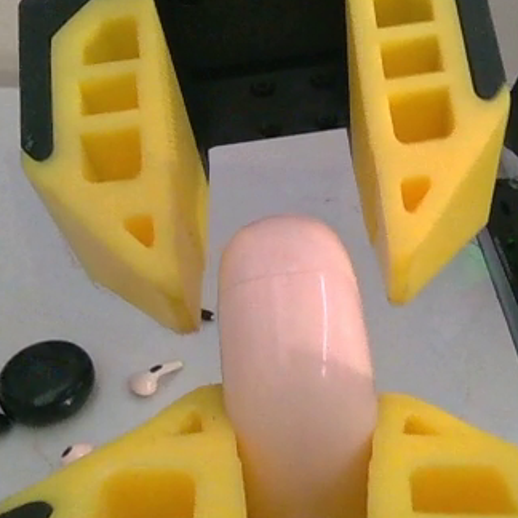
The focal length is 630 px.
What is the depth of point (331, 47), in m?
0.160
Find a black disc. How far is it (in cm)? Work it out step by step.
Position in the image: (45, 382)
Edge pixels: (45, 342), (45, 424)
Size in the image = 424 - 342 = 82 px
Physical size ≈ 4.5 cm
Distance = focal length · physical size / size in the image = 630 · 4.5 / 82 = 34.6 cm
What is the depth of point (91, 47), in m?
0.119
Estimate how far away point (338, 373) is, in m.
0.075
